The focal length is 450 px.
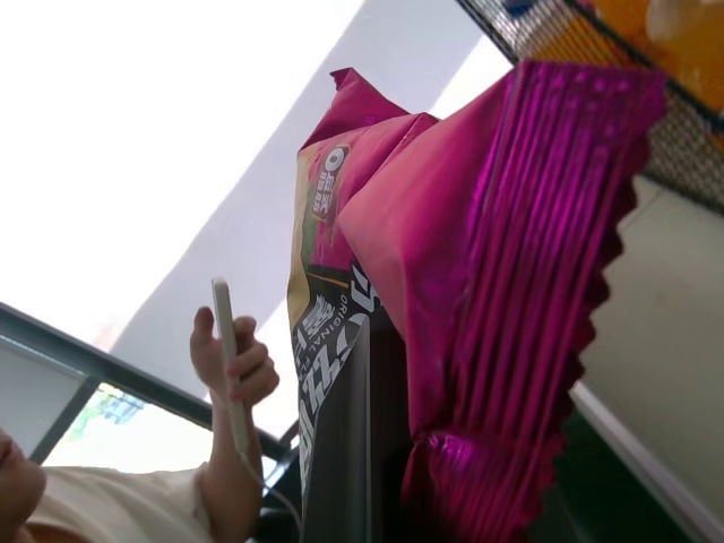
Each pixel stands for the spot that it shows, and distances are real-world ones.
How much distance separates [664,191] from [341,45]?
706mm

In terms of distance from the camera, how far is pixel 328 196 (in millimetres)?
127

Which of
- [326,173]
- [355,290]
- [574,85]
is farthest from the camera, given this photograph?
[326,173]

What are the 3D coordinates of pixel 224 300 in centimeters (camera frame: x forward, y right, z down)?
(48.3, -14.8, 2.7)

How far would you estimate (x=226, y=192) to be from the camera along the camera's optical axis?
0.957m

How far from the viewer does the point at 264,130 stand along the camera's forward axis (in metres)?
0.914

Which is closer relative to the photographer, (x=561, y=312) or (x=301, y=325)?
(x=561, y=312)

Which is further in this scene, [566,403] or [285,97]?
[285,97]

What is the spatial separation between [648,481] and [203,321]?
1.447ft

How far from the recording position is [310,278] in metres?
0.136

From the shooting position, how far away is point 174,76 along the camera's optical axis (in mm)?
864

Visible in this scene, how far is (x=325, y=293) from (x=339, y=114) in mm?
75

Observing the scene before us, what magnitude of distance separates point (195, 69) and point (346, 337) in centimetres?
91.6

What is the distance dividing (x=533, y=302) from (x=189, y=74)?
0.973m

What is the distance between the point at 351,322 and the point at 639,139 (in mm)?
79

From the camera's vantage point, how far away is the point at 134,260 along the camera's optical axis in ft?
3.295

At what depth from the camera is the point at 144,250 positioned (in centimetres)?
99.5

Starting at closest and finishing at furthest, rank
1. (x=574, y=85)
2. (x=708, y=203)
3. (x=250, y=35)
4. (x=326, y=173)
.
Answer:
(x=574, y=85)
(x=326, y=173)
(x=708, y=203)
(x=250, y=35)

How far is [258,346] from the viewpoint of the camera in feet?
1.692

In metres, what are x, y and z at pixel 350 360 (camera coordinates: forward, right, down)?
(0.078, -0.002, 0.015)

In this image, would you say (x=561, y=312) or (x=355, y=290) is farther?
(x=355, y=290)

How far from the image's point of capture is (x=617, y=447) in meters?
0.191

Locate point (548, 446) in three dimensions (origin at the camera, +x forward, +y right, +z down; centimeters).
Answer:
(5.4, 2.3, 2.1)
